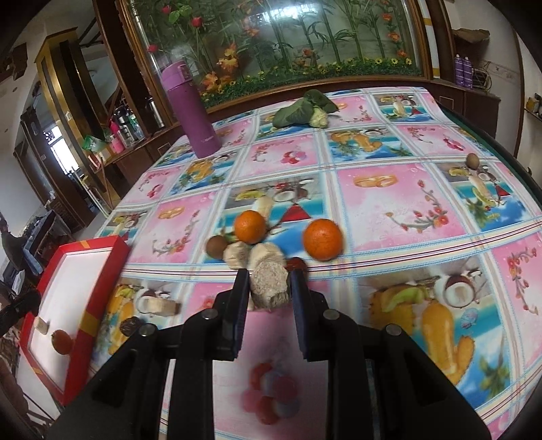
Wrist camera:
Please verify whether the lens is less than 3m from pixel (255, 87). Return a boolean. true
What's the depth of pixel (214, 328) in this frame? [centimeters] 7.2cm
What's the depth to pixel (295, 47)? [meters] 0.909m
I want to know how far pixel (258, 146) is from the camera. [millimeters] 387mm
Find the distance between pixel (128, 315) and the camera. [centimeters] 17.7cm
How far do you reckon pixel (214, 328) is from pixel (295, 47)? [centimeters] 138.7cm
